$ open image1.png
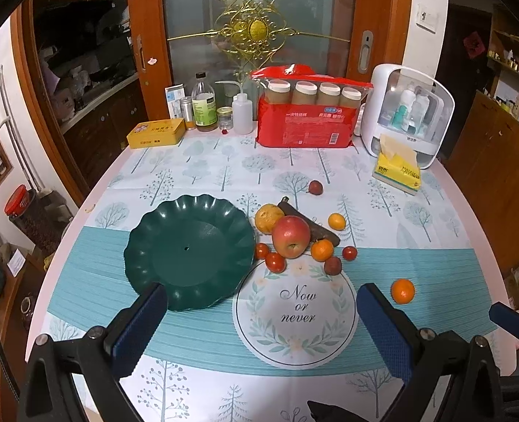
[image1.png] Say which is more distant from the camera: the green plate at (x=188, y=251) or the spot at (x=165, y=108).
It's the spot at (x=165, y=108).
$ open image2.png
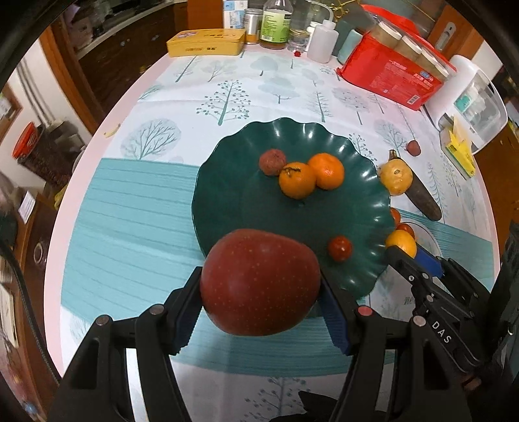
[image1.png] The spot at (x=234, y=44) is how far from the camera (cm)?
It's roughly 58.0 cm from the lens.
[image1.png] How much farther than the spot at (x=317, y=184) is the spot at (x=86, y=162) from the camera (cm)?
by 65.7 cm
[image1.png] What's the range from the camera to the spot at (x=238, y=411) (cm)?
Its depth is about 21.5 cm.
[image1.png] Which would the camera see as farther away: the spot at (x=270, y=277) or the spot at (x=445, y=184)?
The spot at (x=445, y=184), it's more distant.
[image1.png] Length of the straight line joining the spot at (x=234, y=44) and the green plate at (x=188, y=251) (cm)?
Looks like 64.2 cm.
